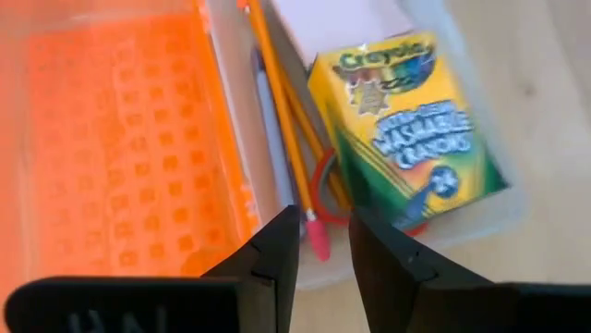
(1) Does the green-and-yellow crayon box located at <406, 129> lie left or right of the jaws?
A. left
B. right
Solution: B
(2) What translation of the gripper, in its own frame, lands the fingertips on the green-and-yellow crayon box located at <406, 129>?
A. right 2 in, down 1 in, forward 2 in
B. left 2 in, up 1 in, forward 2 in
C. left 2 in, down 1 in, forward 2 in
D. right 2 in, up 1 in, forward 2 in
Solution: D
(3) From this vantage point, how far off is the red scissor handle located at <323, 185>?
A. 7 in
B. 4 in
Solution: A
